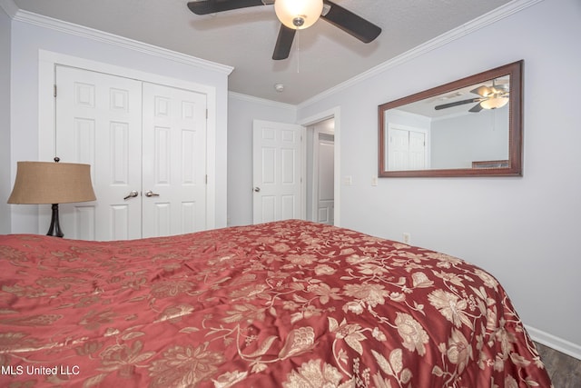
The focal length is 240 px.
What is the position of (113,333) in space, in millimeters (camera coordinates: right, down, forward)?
(-418, 331, 574)

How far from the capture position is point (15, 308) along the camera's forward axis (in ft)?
2.22

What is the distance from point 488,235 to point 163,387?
96.7 inches

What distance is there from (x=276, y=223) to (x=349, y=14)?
1.57m

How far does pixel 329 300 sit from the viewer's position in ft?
2.47

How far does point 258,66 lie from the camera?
9.49ft

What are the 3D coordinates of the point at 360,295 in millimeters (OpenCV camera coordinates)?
(224, 323, 771)

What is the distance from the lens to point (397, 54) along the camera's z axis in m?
2.60

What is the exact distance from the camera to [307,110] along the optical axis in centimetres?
414

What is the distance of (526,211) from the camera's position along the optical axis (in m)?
1.81

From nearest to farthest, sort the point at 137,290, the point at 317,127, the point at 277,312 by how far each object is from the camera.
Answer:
the point at 277,312, the point at 137,290, the point at 317,127

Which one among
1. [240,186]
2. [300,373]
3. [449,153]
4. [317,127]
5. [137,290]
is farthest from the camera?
[317,127]

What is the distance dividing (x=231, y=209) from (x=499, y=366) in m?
3.42

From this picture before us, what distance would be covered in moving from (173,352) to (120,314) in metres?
0.26

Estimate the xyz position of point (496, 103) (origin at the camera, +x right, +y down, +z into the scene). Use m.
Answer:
(1.66, -0.73, 1.96)

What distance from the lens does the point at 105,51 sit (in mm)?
2352

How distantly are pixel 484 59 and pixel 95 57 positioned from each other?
350 centimetres

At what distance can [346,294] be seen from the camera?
0.78m

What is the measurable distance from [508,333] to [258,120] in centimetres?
363

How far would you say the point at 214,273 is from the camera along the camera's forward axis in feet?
3.13

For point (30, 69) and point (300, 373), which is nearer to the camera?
point (300, 373)

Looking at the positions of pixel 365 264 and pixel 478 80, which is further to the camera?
pixel 478 80

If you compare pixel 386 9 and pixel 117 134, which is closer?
pixel 386 9
